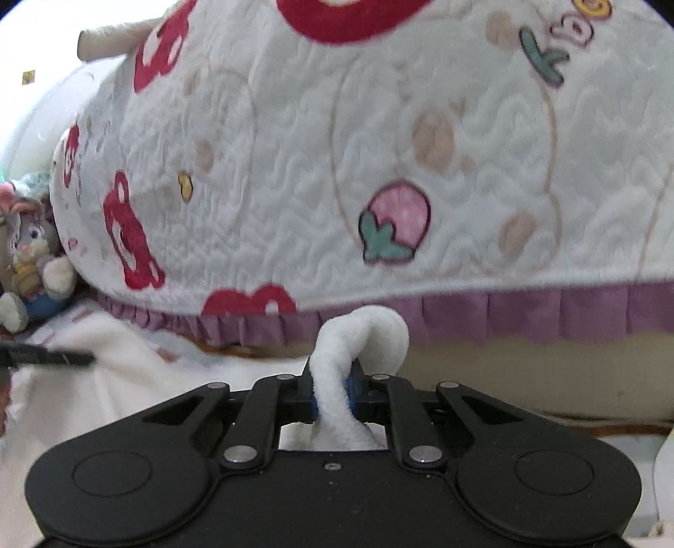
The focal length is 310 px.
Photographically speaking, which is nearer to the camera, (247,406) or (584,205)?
(247,406)

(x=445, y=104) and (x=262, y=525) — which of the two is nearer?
(x=262, y=525)

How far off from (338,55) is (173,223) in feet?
1.089

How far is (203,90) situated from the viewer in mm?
296

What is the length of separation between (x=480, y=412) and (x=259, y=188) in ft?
0.975

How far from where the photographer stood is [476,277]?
229 millimetres

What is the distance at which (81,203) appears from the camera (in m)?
0.608

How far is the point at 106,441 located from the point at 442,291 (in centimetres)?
24.6

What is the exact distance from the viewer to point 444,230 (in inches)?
9.16

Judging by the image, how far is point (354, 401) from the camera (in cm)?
9.4

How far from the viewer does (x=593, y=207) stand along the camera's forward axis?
158 millimetres

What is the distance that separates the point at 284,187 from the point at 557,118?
24.9 cm

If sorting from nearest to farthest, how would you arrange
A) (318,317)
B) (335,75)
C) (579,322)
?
(579,322), (335,75), (318,317)

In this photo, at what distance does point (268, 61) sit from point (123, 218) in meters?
0.430

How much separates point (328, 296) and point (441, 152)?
177 millimetres

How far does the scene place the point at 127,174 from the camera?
1.421 feet

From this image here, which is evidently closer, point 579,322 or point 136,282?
point 579,322

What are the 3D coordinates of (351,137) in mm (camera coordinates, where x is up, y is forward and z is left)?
(125, 243, -15)

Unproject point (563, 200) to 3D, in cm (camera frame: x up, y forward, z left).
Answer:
(6.1, 17.0, -16.1)

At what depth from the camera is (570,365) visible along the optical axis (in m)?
0.220

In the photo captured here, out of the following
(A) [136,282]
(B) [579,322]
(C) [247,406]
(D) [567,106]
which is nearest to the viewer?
(C) [247,406]

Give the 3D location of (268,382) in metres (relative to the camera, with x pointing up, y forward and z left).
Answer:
(-0.029, 0.092, 0.020)

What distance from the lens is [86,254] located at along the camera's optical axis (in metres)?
0.648
